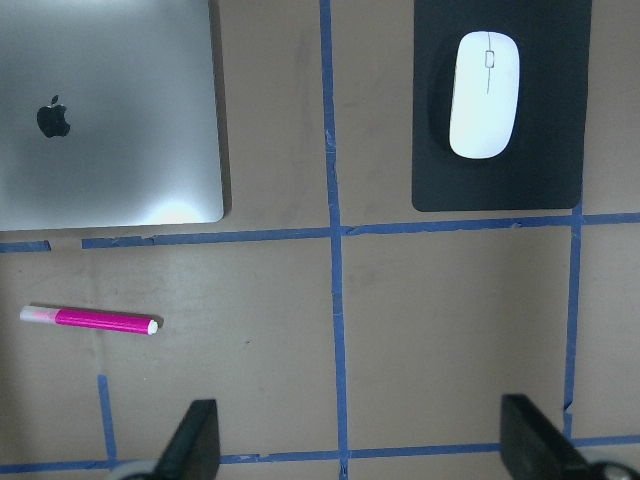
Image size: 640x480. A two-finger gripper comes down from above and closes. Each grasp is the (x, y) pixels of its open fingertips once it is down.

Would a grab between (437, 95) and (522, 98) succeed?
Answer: Yes

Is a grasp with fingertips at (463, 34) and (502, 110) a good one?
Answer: No

